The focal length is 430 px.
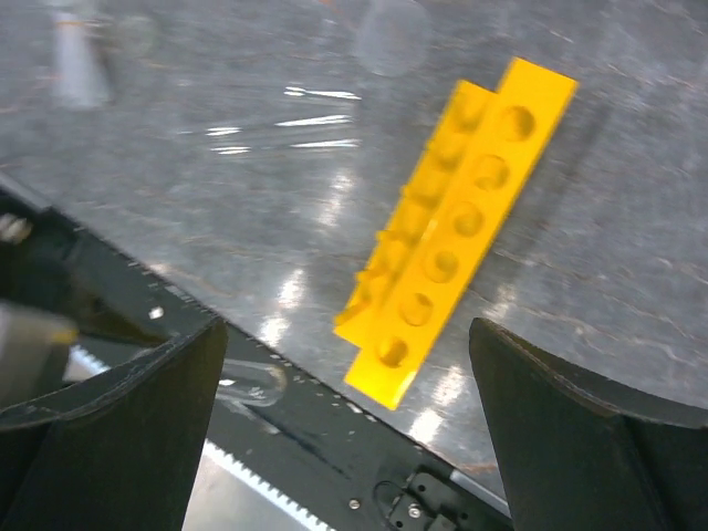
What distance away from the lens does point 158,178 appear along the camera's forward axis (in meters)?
0.424

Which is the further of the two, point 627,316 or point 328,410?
point 328,410

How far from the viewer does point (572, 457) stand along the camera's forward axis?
81 mm

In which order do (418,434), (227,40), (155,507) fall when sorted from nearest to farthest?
(155,507)
(418,434)
(227,40)

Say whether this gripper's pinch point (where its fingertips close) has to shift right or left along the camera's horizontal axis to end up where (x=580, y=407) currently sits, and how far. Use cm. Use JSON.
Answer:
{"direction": "right", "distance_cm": 4.3}

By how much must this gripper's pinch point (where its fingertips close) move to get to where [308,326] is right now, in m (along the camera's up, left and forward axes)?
(-0.034, 0.038, 0.243)

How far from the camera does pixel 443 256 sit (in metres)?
0.272

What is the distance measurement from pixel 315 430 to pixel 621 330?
268mm

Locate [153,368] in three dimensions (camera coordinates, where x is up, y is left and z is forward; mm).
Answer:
(-23, 45, 98)

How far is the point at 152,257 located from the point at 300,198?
0.168 metres

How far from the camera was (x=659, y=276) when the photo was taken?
1.047 ft

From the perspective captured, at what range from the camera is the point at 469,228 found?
266 millimetres

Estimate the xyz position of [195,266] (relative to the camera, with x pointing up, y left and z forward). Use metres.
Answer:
(0.000, 0.152, 0.419)

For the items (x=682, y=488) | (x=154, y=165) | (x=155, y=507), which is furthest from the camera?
(x=154, y=165)

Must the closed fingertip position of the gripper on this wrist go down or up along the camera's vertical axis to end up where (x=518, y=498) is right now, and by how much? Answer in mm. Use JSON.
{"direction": "down", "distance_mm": 38}

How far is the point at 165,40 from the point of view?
0.413m

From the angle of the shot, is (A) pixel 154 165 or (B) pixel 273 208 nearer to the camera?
(B) pixel 273 208

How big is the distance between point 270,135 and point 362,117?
8.6cm

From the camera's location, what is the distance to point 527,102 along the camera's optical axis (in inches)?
9.95

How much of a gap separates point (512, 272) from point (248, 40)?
31.1 cm

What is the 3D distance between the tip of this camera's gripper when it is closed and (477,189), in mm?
153

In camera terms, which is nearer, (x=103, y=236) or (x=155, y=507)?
(x=155, y=507)

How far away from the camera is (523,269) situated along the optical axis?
343 mm

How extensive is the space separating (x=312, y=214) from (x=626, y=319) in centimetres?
26.6

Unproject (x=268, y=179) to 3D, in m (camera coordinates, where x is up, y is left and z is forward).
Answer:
(0.079, 0.076, 0.395)

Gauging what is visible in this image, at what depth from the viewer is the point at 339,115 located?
1.227ft

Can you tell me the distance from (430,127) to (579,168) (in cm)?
11.9
